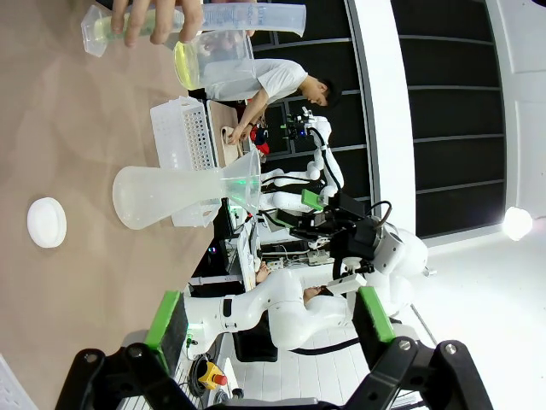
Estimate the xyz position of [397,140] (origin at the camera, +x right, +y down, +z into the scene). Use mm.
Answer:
(1841, -1027, 4213)

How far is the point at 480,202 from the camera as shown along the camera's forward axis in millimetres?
4732

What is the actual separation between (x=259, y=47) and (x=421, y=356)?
14.653 ft

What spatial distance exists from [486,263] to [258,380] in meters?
3.777

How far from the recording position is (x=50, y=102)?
0.284 meters

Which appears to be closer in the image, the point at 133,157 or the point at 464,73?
the point at 133,157

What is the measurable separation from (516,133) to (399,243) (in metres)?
5.574

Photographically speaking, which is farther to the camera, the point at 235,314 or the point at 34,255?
the point at 235,314

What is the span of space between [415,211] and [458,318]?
2.072 meters

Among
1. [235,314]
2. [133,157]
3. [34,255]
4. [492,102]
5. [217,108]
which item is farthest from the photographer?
[492,102]

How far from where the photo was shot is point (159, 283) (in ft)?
1.805

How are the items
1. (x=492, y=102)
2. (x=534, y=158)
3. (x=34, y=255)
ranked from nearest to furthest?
(x=34, y=255) → (x=534, y=158) → (x=492, y=102)

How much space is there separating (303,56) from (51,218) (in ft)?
14.067

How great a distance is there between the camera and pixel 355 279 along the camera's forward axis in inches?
18.59

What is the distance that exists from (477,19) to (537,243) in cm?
400.7

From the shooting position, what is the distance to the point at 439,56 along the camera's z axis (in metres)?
3.869

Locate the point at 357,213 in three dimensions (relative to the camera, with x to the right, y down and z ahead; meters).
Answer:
(0.138, 0.006, 0.490)

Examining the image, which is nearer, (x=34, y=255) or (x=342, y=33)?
(x=34, y=255)

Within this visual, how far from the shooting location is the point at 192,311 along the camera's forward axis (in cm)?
87.0

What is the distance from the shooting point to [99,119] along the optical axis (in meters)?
0.398

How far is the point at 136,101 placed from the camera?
20.99 inches

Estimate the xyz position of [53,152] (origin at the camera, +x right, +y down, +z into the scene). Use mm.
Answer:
(-253, -67, 290)

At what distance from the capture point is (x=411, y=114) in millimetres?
4177
